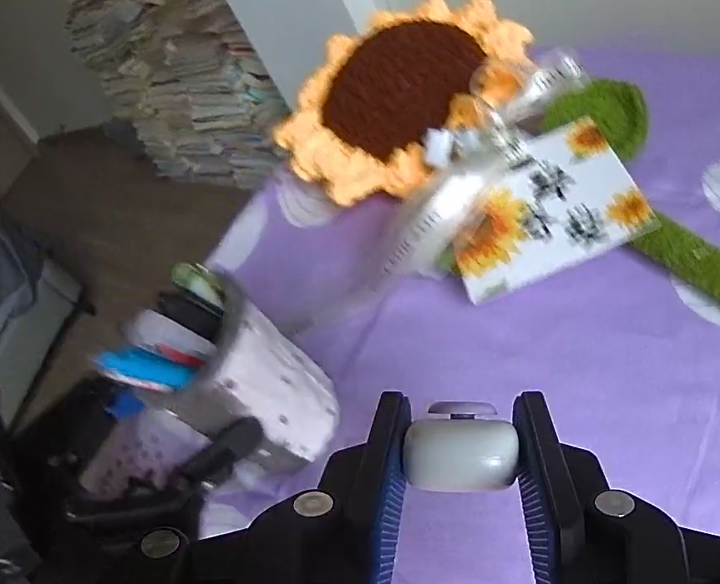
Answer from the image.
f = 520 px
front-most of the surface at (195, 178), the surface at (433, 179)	the surface at (433, 179)
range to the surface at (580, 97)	30 centimeters
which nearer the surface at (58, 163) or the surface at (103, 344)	the surface at (103, 344)
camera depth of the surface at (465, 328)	28 centimeters
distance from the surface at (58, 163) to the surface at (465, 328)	314 centimeters
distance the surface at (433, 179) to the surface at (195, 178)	148 centimeters
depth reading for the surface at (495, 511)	22 centimeters
